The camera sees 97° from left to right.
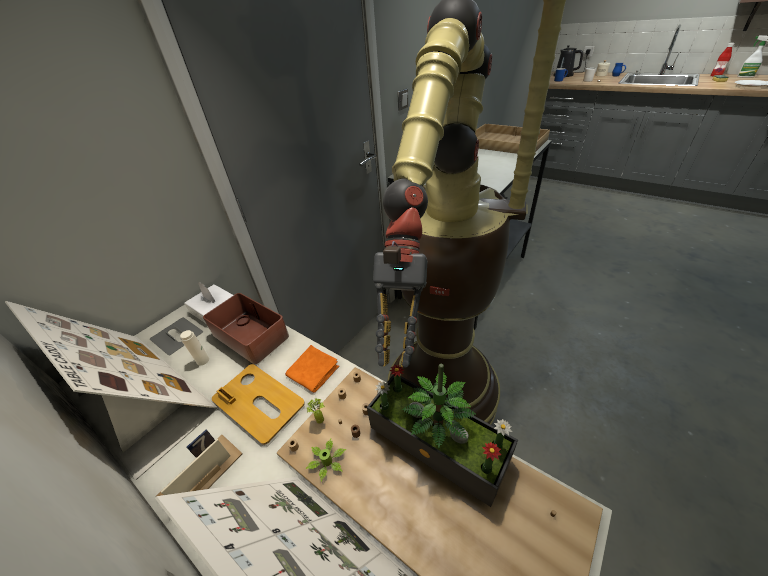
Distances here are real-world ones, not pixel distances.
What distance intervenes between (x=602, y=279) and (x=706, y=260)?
803mm

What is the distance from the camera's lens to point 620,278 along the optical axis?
92.64 inches

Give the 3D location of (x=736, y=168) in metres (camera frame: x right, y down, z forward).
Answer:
(2.806, -0.951, 2.719)

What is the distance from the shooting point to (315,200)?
4.843 feet

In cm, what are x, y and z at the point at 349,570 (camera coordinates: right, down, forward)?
(-4.8, 39.4, 47.6)

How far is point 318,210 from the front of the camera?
59.47 inches

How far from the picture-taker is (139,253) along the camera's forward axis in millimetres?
983

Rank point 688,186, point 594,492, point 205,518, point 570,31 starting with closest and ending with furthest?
point 205,518 < point 594,492 < point 688,186 < point 570,31

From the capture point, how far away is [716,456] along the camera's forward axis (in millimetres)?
1441

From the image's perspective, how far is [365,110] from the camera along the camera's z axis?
154.5 cm

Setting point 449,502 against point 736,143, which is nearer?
point 449,502

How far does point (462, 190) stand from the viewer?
0.945 metres

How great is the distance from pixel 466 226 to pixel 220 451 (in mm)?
815

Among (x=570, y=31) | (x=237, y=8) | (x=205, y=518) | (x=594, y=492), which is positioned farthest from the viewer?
(x=570, y=31)

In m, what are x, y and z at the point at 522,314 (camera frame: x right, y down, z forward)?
(0.876, 0.168, 2.160)

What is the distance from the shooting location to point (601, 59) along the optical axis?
3261 millimetres

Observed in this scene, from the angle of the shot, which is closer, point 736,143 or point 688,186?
point 736,143

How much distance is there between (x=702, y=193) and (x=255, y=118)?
12.148ft

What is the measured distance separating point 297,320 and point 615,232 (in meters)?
2.650

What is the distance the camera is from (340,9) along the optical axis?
1.264 m

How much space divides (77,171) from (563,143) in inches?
145.97

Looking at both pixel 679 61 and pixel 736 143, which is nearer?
pixel 736 143

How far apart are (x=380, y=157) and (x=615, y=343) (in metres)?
1.658
